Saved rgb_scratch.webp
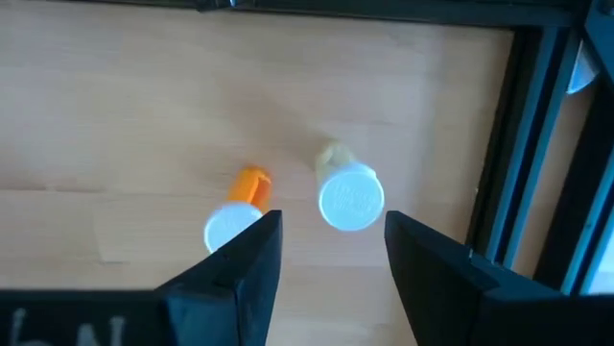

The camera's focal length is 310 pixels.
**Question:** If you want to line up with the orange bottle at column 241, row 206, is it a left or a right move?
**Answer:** Left

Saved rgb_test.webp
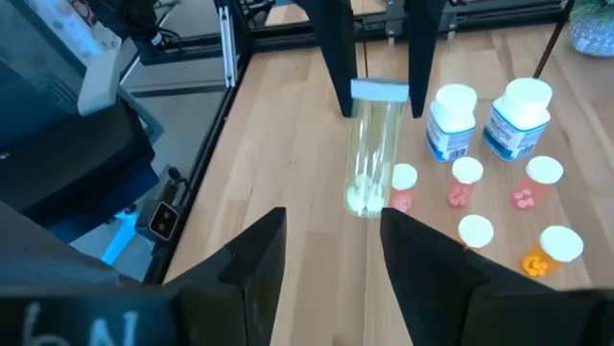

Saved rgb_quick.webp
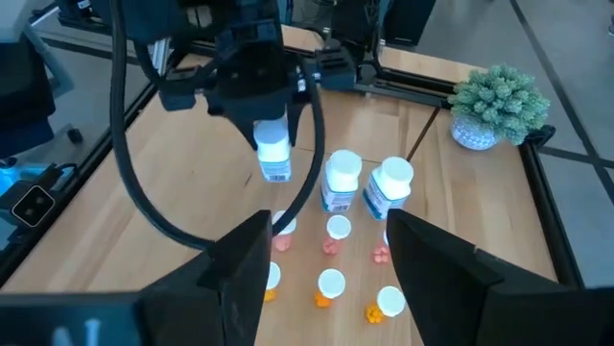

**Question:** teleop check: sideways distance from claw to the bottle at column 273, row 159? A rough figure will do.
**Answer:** Left 5 centimeters

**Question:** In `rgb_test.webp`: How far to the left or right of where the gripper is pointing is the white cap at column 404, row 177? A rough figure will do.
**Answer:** Right 9 centimeters

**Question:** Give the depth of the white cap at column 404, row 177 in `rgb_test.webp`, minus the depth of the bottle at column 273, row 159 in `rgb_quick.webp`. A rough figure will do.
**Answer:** -5 centimeters

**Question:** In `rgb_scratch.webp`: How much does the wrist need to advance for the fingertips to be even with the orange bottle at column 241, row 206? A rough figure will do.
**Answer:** Roughly 2 centimeters

